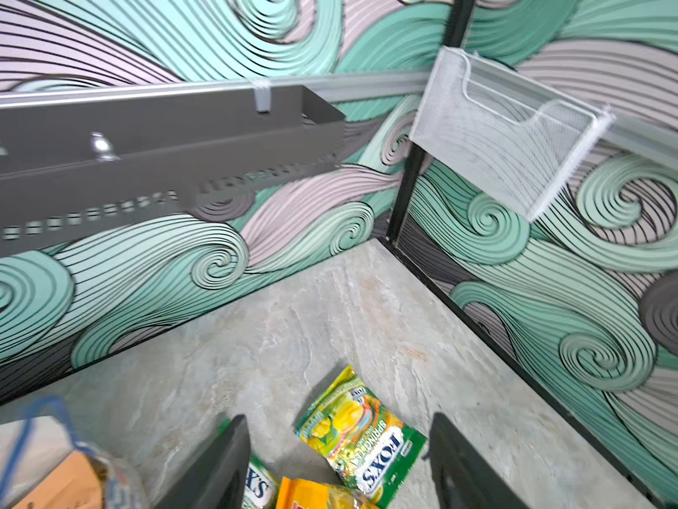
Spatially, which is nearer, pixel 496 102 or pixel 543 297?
pixel 496 102

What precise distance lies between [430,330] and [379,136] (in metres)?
0.407

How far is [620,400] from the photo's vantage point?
507 mm

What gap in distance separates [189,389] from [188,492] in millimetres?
510

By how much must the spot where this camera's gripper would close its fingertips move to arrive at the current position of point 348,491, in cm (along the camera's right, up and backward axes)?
(1.5, -24.6, -28.5)

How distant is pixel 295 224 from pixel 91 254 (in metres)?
0.347

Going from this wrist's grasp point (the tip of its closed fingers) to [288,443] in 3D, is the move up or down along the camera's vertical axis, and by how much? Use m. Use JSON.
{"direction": "down", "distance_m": 0.226}

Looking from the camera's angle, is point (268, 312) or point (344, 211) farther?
point (344, 211)

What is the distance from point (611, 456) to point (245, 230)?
2.600ft

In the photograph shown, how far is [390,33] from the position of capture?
0.482 metres

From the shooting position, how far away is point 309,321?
60.5 centimetres

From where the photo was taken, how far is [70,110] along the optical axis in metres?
0.289

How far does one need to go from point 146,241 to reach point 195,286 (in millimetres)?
134

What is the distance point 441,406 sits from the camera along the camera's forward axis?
1.681ft

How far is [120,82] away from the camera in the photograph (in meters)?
0.328

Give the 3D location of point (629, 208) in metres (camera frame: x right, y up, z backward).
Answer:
(0.432, 0.063, -0.425)

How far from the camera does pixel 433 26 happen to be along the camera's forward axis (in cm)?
52.3

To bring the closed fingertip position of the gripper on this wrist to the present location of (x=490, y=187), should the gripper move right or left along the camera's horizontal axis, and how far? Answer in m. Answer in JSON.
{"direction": "right", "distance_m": 0.255}

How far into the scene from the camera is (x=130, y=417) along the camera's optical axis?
44.7cm

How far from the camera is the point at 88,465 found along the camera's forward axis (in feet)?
0.975

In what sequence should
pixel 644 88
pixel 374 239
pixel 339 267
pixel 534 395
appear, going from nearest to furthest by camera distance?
1. pixel 644 88
2. pixel 534 395
3. pixel 339 267
4. pixel 374 239

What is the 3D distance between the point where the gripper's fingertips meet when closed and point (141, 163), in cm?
25.6

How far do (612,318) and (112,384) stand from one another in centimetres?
85.3

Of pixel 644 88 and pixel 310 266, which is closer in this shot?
pixel 644 88

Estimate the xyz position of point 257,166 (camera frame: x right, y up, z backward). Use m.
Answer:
(-0.088, 0.087, -0.309)

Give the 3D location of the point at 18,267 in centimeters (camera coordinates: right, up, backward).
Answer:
(-42.7, -1.5, -37.9)

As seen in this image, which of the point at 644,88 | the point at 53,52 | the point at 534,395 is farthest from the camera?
the point at 534,395
